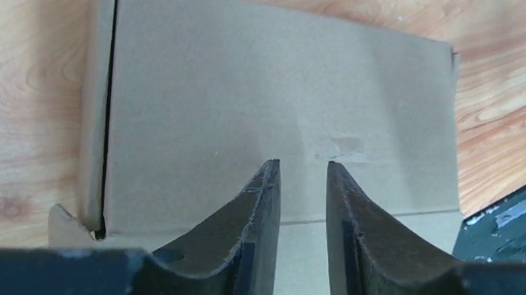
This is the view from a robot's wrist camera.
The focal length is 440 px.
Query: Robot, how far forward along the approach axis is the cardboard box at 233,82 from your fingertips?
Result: roughly 3.6 cm
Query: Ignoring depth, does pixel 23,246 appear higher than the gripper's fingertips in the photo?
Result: no
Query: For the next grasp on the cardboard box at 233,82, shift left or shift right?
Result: left
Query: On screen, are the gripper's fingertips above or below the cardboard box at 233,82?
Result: below
